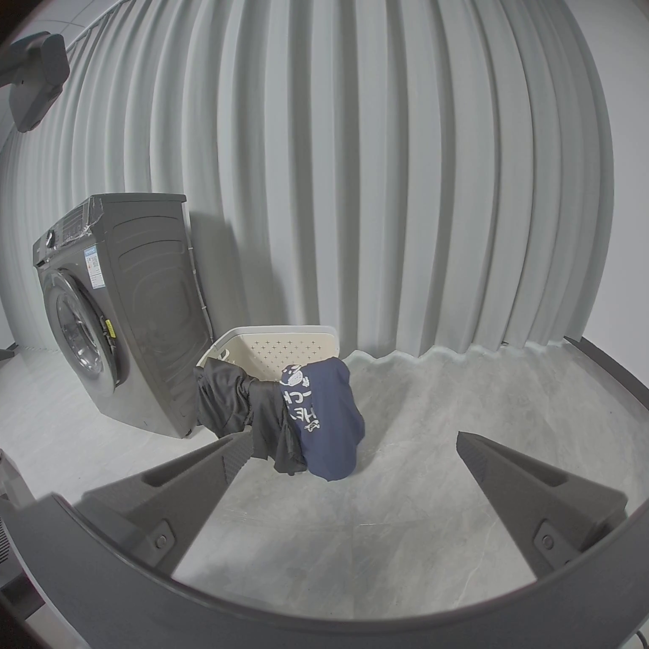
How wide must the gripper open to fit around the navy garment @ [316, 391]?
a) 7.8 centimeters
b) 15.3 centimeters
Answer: b) 15.3 centimeters
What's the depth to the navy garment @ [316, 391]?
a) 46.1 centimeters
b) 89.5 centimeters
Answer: a) 46.1 centimeters
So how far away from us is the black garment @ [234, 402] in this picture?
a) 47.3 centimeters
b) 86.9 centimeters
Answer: a) 47.3 centimeters
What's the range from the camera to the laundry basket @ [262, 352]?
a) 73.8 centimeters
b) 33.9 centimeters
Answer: a) 73.8 centimeters
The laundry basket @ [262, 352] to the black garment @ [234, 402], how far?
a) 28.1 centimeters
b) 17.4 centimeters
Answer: a) 28.1 centimeters
